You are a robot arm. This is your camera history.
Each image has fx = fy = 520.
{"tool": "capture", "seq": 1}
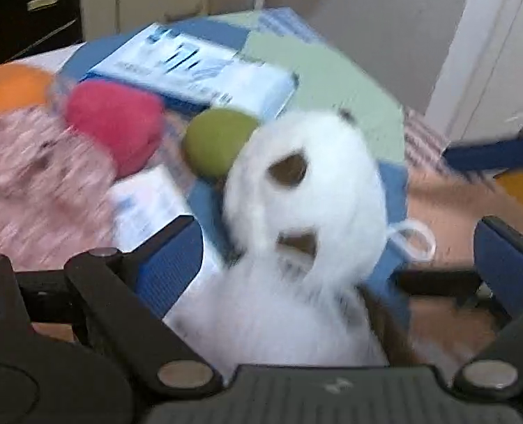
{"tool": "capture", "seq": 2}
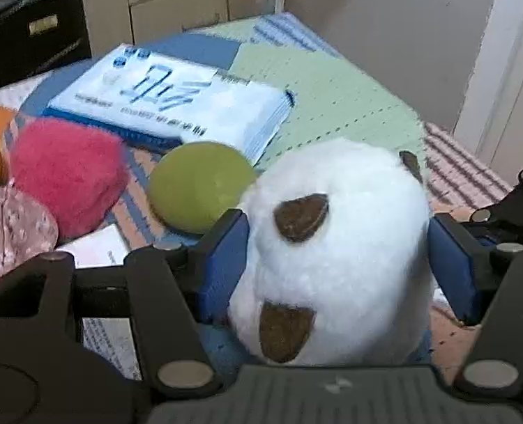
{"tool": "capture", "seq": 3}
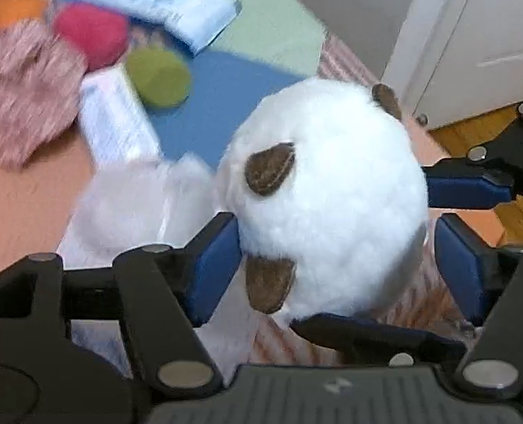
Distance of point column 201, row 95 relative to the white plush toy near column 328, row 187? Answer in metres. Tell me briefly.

Roughly 0.245 m.

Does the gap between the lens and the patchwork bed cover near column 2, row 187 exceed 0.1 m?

Yes

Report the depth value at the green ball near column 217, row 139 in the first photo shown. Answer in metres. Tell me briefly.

Somewhere near 0.266 m.

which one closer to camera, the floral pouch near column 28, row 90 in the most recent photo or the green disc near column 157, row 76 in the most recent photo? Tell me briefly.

Closer: the floral pouch

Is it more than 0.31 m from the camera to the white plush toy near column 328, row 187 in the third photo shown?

No

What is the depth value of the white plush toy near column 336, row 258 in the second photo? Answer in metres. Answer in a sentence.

It's about 0.129 m away.

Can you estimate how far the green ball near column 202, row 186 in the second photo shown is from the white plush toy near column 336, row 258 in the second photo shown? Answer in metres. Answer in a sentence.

They're about 0.097 m apart.

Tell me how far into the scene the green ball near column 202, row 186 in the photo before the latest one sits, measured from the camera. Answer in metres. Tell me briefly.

Roughly 0.213 m from the viewpoint.

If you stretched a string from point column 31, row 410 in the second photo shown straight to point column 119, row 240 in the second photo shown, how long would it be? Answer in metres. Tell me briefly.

Best guess: 0.157 m.

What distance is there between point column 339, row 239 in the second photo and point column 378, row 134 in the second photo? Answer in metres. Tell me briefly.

0.174 m or so.

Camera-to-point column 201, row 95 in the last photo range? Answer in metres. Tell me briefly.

Estimated at 0.369 m.

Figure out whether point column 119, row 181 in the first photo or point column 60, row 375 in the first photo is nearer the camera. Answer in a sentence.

It looks like point column 60, row 375 in the first photo is nearer.

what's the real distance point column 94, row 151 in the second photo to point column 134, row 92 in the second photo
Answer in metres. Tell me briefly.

approx 0.059 m

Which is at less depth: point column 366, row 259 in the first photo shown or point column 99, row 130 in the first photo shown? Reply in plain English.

Point column 366, row 259 in the first photo shown, it seems.

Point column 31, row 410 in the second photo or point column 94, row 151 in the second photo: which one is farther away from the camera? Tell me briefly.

Point column 94, row 151 in the second photo, I'd say.

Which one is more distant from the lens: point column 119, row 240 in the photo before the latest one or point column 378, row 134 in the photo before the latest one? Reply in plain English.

Probably point column 378, row 134 in the photo before the latest one.

